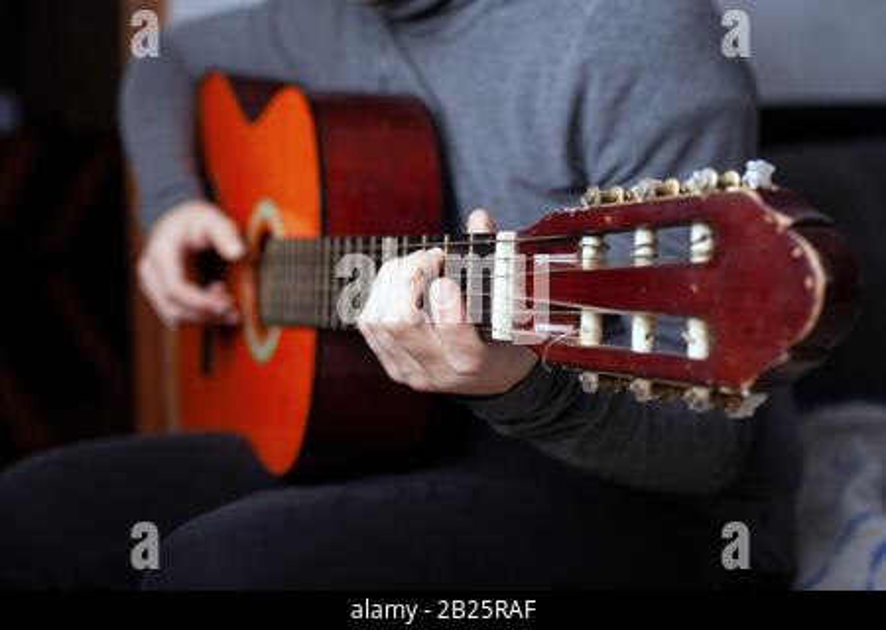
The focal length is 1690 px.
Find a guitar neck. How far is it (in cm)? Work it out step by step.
Location: (353, 268)
Edge pixels: (258, 284), (493, 266)
Apparent size = √((493 − 258)² + (284 − 266)²) = 236 px
True size ≈ 18.1 cm
Distance from the camera = focal length × true size ÷ apparent size = 1690 × 18.1 ÷ 236 = 129.6 cm
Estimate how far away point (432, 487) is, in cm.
128.2
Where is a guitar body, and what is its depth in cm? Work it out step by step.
Location: (308, 197)
Edge pixels: (288, 469), (319, 99)
Apparent size = √((319 − 288)² + (469 − 99)²) = 371 px
True size ≈ 30.5 cm
Distance from the camera = focal length × true size ÷ apparent size = 1690 × 30.5 ÷ 371 = 138.9 cm
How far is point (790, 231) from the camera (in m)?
0.91
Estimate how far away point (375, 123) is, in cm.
136.5
